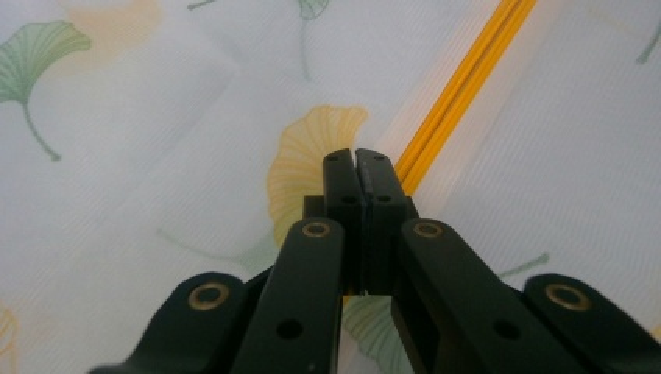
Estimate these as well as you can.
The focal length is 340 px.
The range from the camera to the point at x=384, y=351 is 0.099 m.
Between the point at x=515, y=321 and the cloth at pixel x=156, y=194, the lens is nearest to the point at x=515, y=321.
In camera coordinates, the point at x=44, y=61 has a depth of 0.133 m.
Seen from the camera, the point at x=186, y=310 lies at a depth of 0.058 m.
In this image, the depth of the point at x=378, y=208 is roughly 0.077 m.
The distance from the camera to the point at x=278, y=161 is 0.117 m.
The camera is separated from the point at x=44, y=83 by 0.130 m.
